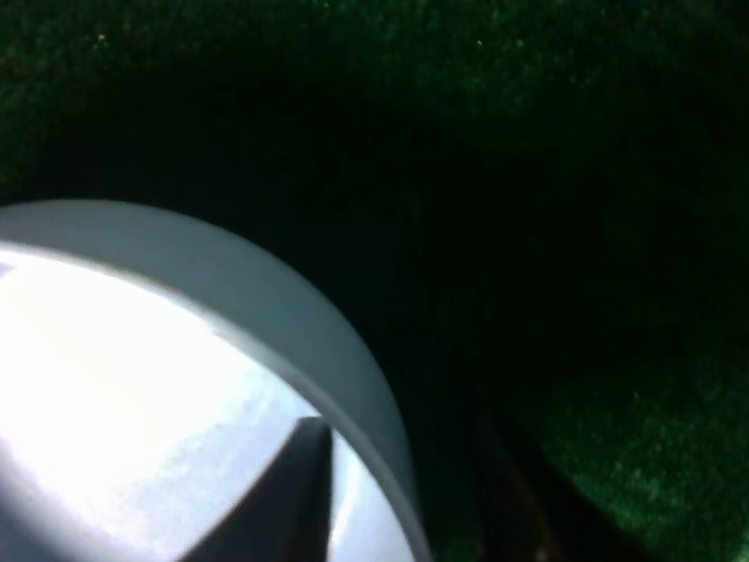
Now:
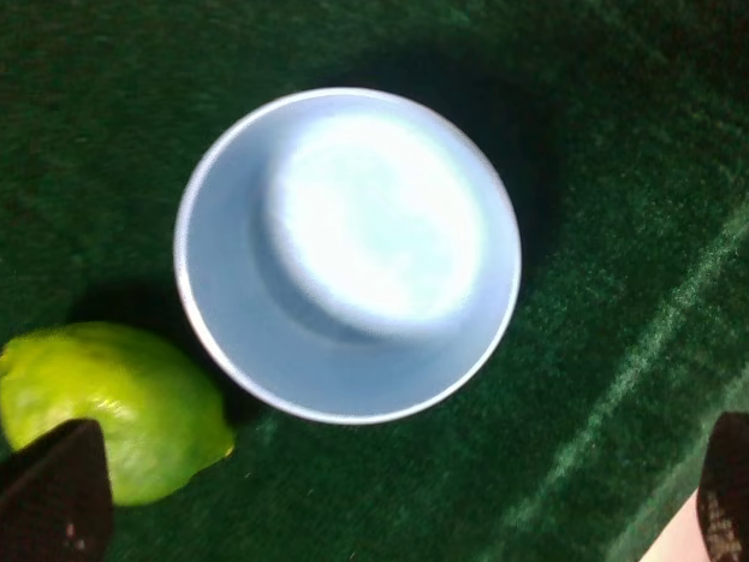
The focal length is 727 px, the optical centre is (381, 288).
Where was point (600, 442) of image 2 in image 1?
out of view
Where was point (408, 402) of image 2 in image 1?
out of view
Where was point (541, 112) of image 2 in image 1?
[497, 180]
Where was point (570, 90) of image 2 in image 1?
[557, 131]
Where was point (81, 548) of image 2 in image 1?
on the gripper
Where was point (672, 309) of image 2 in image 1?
out of view
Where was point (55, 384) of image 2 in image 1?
out of view
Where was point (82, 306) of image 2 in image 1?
out of view
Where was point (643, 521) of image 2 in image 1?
out of view
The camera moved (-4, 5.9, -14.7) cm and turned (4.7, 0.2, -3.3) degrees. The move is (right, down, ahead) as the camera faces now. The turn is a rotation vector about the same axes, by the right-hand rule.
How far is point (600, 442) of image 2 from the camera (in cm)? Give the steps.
In image 1: out of view, so can't triangulate
Depth ≈ 30.7 cm
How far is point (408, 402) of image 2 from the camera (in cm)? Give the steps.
In image 1: out of view, so can't triangulate
Depth ≈ 25.5 cm
